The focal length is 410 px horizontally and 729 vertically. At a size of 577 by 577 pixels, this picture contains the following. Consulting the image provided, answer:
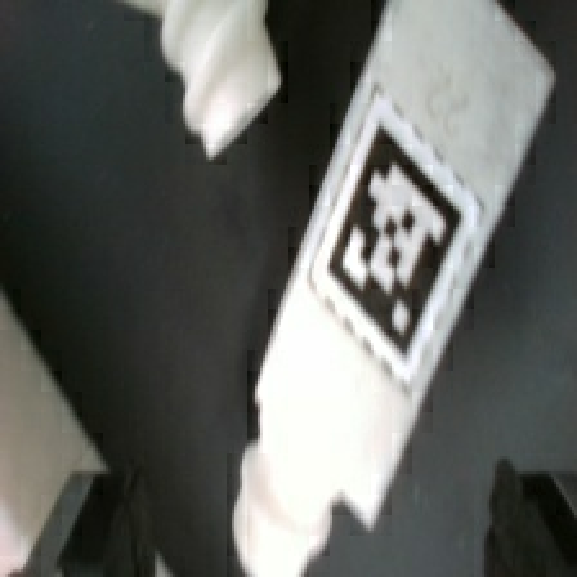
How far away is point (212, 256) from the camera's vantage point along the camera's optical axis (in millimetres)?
118

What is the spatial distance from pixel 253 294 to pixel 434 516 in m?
0.064

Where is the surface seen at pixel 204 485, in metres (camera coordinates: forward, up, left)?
(0.128, -0.036, 0.028)

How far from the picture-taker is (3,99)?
119 millimetres

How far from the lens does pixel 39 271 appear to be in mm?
124

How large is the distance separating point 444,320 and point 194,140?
0.234 ft

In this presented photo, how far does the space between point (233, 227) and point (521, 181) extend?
0.078 meters

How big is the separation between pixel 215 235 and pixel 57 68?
52 millimetres

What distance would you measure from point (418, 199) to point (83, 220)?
9.5cm

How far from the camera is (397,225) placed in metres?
0.086

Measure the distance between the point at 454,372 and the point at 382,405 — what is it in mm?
36

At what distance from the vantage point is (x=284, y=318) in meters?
0.090

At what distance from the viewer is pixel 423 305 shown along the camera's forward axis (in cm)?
8.7

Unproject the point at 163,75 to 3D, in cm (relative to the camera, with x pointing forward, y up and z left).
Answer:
(11.3, 3.3, 3.6)

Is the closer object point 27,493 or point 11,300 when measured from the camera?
point 27,493

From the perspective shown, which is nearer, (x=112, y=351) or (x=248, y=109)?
(x=248, y=109)

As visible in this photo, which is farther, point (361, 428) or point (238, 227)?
point (238, 227)

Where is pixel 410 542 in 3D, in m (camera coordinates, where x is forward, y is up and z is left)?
(0.122, -0.043, -0.035)

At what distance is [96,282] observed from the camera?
0.403 feet

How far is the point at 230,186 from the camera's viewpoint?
4.52 inches

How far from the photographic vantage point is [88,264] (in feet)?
0.402
